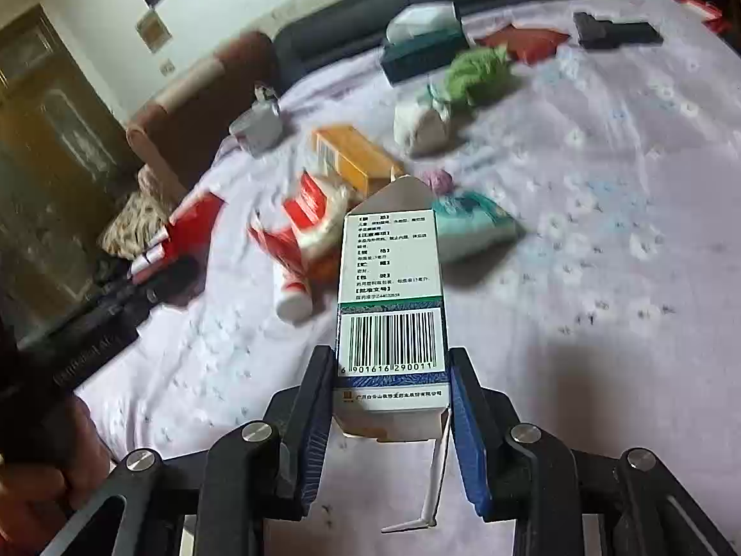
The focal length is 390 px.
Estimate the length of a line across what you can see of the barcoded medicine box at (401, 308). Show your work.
True size ≈ 3.3 cm
Endpoints: (338, 308), (443, 308)
Apparent size = 443 - 338 = 105 px
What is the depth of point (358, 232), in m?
0.143
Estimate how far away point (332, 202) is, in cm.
30.4
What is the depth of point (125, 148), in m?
2.971
